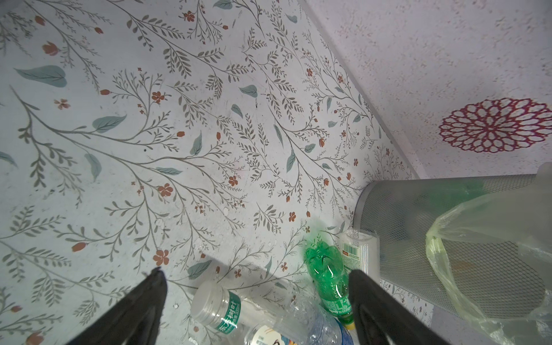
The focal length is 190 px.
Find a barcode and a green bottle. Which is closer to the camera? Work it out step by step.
Barcode: pixel (351, 249), depth ~ 35.8 cm
Green bottle: pixel (323, 256), depth ~ 31.8 cm
Compare the depths: 31.8 < 35.8
Closer: green bottle
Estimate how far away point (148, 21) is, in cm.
23.2
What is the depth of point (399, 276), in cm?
35.9
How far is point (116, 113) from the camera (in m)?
0.214
